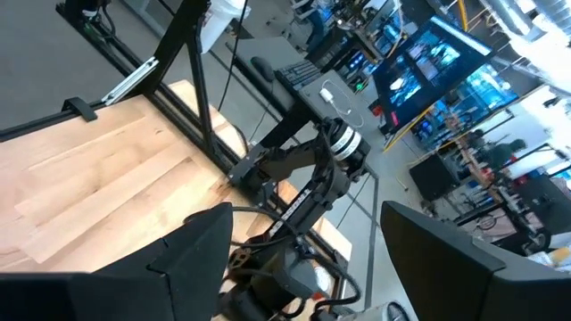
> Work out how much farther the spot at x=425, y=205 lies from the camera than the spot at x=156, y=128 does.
146.4 in.
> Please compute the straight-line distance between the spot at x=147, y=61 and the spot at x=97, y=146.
9.3 in.
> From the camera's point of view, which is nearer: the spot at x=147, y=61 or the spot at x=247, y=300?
The spot at x=247, y=300.
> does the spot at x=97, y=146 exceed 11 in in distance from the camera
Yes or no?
Yes.
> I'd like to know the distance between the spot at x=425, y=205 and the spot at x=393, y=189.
34.5 in.
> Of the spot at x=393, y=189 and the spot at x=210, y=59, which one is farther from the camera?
The spot at x=393, y=189.
